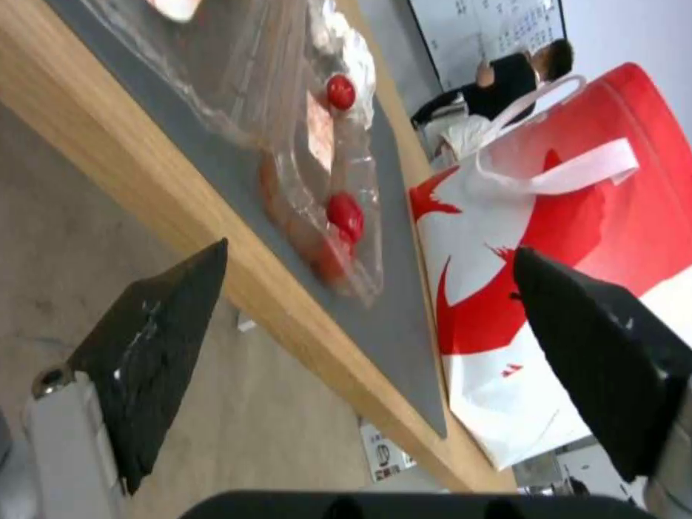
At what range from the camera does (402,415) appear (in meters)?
0.285

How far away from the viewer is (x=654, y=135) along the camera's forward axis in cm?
32.1

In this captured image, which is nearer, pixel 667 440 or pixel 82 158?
pixel 667 440

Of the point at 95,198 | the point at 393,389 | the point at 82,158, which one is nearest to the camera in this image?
the point at 82,158

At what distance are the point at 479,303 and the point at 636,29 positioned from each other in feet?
10.619

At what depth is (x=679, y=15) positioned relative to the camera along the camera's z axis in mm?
2557

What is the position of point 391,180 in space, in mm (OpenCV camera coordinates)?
(62, -81, 491)

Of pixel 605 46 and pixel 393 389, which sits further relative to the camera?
pixel 605 46

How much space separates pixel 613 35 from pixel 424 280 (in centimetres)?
313.8

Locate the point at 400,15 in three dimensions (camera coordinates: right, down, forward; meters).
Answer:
(0.440, -1.489, 2.911)

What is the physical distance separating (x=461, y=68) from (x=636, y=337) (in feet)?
10.799

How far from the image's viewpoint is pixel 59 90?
123 mm

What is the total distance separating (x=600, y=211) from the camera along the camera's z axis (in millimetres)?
344

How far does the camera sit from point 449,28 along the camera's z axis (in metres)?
2.834

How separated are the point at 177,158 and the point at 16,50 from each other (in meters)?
0.057

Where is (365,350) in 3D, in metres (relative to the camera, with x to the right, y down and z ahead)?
(0.015, 0.050, 0.265)

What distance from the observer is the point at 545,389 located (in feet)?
1.271

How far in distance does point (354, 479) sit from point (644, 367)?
1.515m

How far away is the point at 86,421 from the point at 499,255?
1.357ft

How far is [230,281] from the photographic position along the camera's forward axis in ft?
0.603

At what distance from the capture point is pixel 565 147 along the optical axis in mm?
383

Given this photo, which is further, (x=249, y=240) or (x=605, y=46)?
(x=605, y=46)

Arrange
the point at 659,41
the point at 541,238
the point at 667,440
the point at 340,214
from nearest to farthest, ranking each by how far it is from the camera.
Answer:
the point at 667,440
the point at 340,214
the point at 541,238
the point at 659,41
